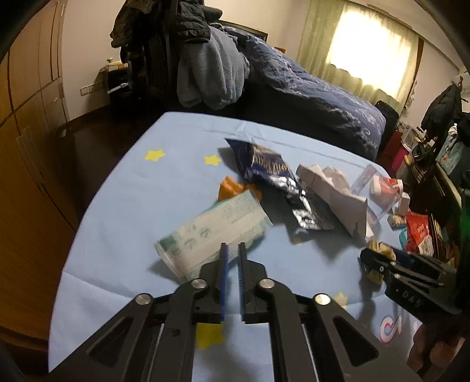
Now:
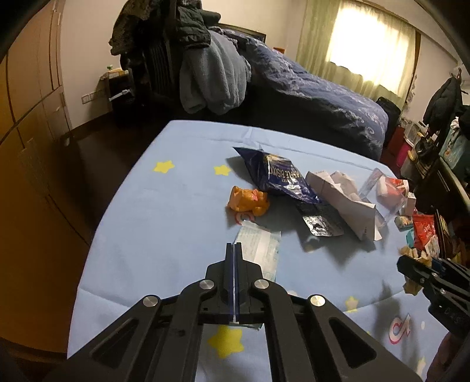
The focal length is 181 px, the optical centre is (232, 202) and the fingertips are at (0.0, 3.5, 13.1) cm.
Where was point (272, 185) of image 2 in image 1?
[260, 176]
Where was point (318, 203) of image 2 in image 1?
[308, 196]
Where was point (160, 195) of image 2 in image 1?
[149, 182]
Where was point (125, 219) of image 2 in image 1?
[112, 204]
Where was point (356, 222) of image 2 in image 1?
[347, 217]
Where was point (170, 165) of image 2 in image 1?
[161, 153]
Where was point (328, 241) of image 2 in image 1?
[317, 234]
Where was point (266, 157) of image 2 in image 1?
[254, 147]
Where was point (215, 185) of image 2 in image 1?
[204, 174]
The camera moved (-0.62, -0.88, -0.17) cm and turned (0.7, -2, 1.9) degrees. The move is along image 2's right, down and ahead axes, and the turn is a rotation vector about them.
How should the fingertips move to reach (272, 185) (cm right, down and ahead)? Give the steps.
Same point in image 1: (260, 176)
Lens distortion: small
Corrected for the turn = (260, 176) rotated by (-0.7, 2, -1.9) degrees = (266, 177)
Shift in y = 177 - 185 = -8 px, too small to triangulate
Estimated depth ≈ 18.6 cm
Right of the camera = (x - centre x) * depth / focal length = (272 - 232) * 18.6 / 181 = 4.1 cm
Down from the camera = (y - centre y) * depth / focal length = (185 - 202) * 18.6 / 181 = -1.7 cm
Offset = (right, down, depth) - fingertips = (4.1, -1.7, 18.6) - (0.0, 3.5, 13.1) = (4.1, -5.2, 5.5) cm
Between the fingers? no
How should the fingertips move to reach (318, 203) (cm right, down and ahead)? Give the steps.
Same point in image 1: (308, 196)
Lens distortion: small
Corrected for the turn = (308, 196) rotated by (-0.7, 2, -1.9) degrees = (315, 195)
Shift in y = 195 - 203 = -8 px, too small to triangulate
Estimated depth ≈ 19.7 cm
Right of the camera ≈ 10.3 cm
Down from the camera ≈ 0.2 cm
Offset = (right, down, depth) - fingertips = (10.3, 0.2, 19.7) - (0.0, 3.5, 13.1) = (10.3, -3.3, 6.6) cm
Between the fingers? no
